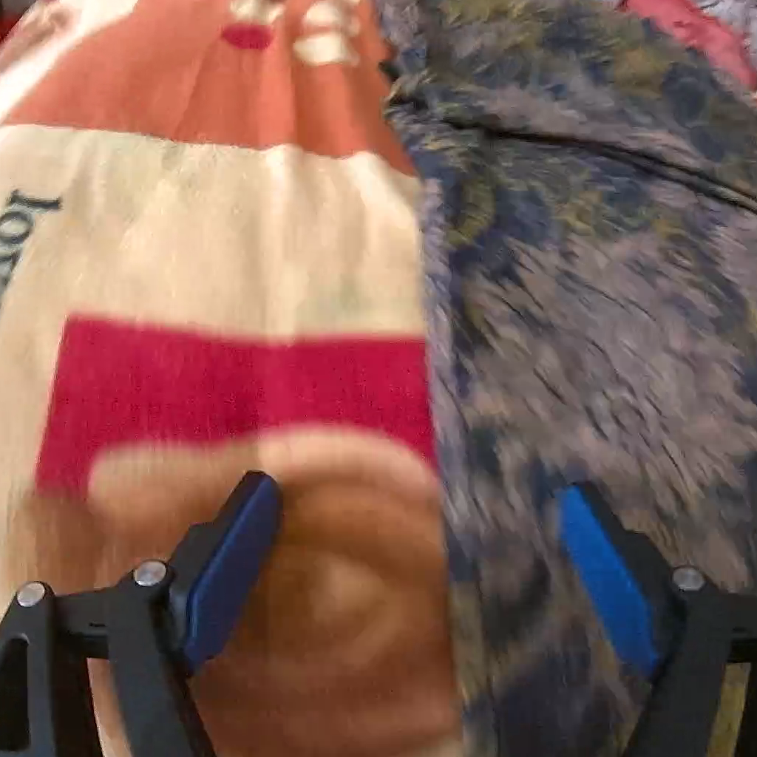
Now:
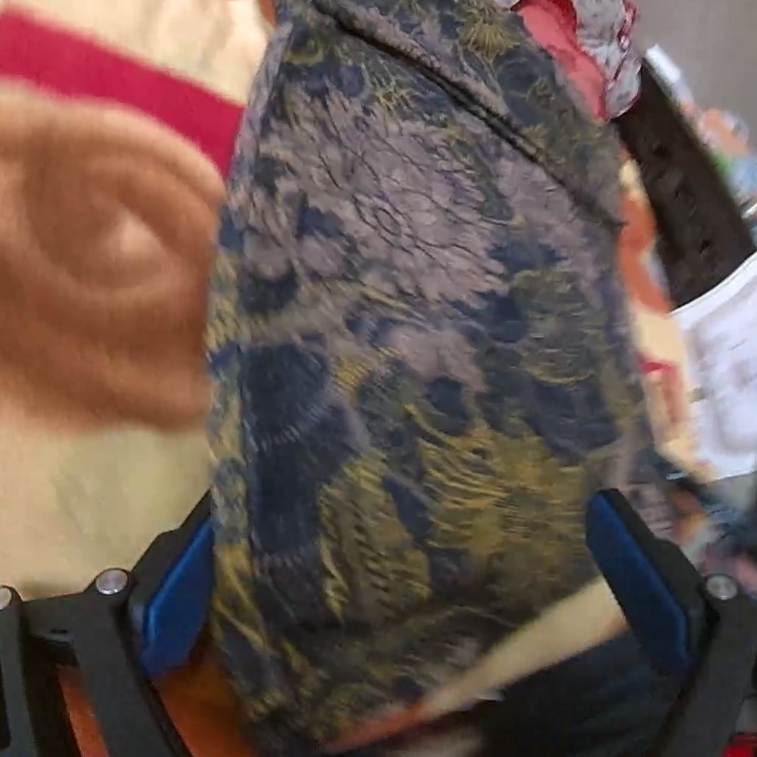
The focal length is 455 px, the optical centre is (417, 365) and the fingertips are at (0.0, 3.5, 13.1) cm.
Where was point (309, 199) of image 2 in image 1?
[541, 454]
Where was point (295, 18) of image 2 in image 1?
[437, 164]
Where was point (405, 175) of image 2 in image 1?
[634, 331]
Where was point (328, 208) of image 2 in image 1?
[565, 450]
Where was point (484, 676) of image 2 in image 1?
out of view
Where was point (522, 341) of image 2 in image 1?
out of view
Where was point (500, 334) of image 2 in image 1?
out of view
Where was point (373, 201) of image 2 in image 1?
[609, 398]
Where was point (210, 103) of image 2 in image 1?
[378, 357]
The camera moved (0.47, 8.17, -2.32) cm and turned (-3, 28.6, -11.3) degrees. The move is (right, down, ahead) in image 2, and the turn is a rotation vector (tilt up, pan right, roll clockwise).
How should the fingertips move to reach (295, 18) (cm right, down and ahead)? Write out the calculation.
In image 1: (437, 164)
Lens distortion: too large to triangulate
Depth ≈ 17.9 cm
Right of the camera ≈ -6.4 cm
Down from the camera ≈ -18.1 cm
From the fingertips = (right, down, depth) - fingertips = (-6.4, -18.1, 17.9) - (0.0, 3.5, 13.1) = (-6.4, -21.6, 4.8) cm
If I closed now, would that point be between the fingertips? no
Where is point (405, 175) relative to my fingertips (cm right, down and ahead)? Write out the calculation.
In image 1: (634, 331)
Lens distortion: too large to triangulate
Depth ≈ 21.0 cm
Right of the camera ≈ -0.6 cm
Down from the camera ≈ -9.4 cm
From the fingertips = (right, down, depth) - fingertips = (-0.6, -9.4, 21.0) - (0.0, 3.5, 13.1) = (-0.6, -12.9, 7.9) cm
If I closed now, would that point be between the fingertips? no
